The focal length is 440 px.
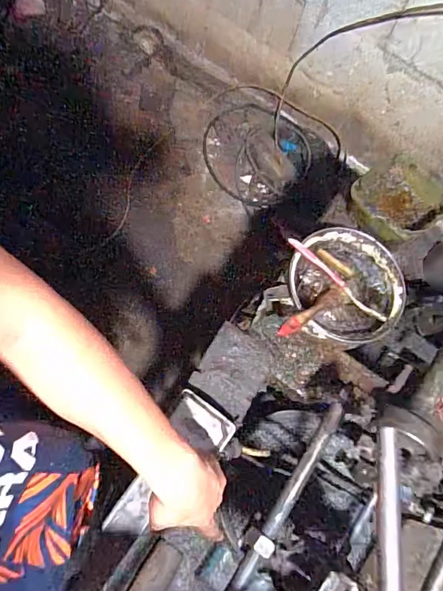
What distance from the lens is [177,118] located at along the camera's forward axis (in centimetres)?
164.7

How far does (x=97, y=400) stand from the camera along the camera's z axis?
1.222ft

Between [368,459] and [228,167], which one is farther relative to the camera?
[228,167]

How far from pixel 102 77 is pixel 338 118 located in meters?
0.92

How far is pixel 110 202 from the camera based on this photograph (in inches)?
60.69

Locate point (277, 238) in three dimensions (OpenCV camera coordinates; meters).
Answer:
(0.196, -0.201, 1.551)

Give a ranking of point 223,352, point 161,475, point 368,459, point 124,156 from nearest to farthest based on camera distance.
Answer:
1. point 161,475
2. point 368,459
3. point 223,352
4. point 124,156

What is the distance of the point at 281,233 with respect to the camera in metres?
1.54

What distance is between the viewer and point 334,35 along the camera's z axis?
1253 mm

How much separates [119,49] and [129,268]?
0.89 metres

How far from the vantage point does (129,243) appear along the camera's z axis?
1479 mm

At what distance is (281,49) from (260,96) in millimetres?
192

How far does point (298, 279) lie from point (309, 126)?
107.8 centimetres

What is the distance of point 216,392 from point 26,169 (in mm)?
1250

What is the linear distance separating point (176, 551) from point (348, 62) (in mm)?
1366

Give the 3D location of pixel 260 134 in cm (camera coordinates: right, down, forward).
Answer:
(14.0, -58.5, 159.3)

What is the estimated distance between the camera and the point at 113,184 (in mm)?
1582

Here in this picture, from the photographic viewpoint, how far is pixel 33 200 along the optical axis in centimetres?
146.4

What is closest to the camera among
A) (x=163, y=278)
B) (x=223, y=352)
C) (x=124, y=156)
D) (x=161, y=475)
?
(x=161, y=475)

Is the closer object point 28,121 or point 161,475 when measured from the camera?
point 161,475

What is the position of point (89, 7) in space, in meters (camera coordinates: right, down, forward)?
(-0.556, -1.213, 1.831)

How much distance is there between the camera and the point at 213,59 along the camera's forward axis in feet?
5.38

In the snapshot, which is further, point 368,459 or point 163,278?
point 163,278
